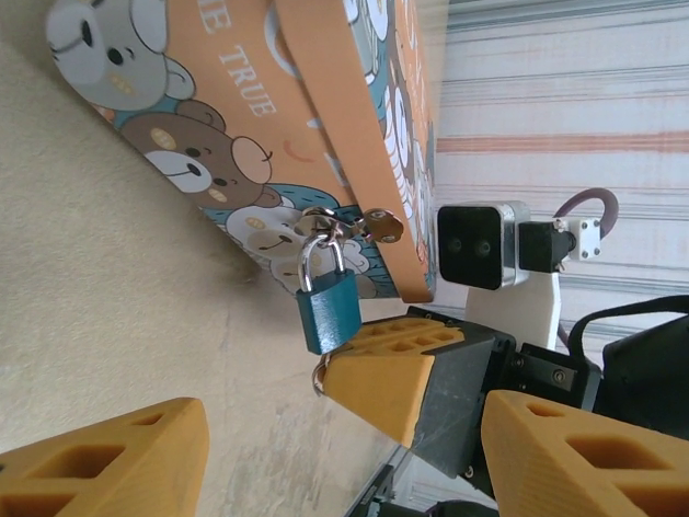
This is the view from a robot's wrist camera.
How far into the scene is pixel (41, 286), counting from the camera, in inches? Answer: 4.7 in from the camera.
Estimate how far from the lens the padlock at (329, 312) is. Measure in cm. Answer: I'd say 15.2 cm.
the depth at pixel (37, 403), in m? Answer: Close to 0.120 m.
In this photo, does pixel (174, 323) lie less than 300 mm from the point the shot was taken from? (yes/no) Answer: yes
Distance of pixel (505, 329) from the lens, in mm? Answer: 215 mm, roughly.
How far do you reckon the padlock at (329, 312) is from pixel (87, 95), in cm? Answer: 9.8 cm or so.
